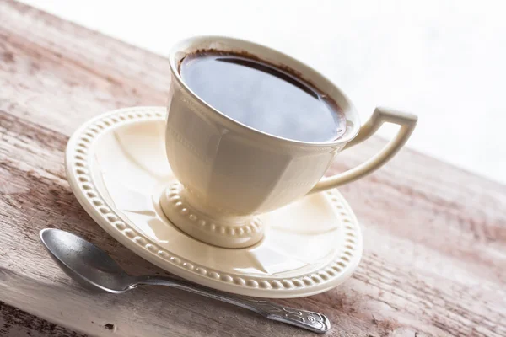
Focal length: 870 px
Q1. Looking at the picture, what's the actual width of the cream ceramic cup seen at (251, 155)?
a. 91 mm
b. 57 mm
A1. a.

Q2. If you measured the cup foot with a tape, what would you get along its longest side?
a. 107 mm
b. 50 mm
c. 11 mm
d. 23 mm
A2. b.

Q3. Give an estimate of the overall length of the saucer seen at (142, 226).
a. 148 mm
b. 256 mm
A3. a.

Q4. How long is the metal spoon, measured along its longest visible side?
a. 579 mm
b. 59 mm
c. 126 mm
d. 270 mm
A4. c.

